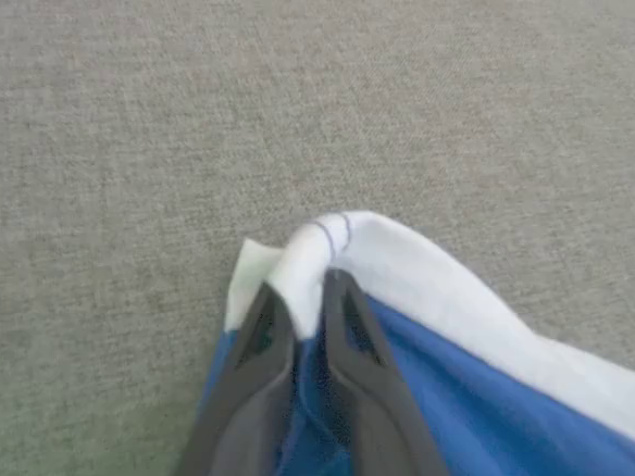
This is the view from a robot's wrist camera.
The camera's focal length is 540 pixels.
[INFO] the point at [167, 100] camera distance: 5 inches.
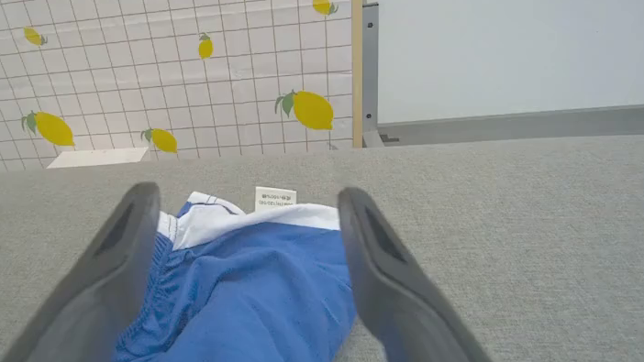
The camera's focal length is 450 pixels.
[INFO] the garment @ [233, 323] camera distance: 8 inches.
